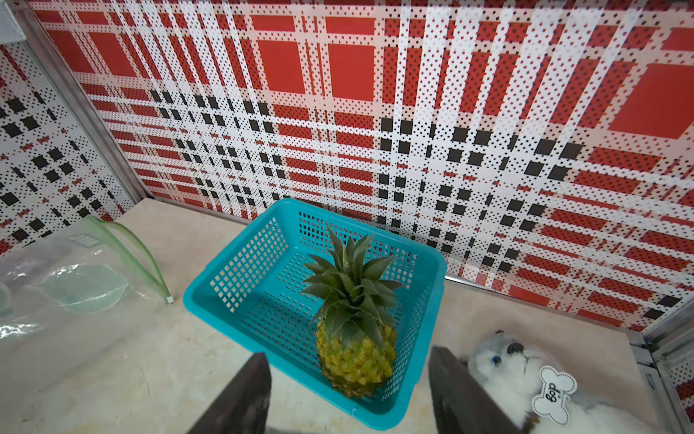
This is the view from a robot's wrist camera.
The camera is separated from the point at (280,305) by fifty-one centimetres.
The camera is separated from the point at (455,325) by forty-seven centimetres.
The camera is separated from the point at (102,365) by forty-four centimetres.
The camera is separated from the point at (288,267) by fifty-seven centimetres.
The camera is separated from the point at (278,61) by forty-two centimetres.
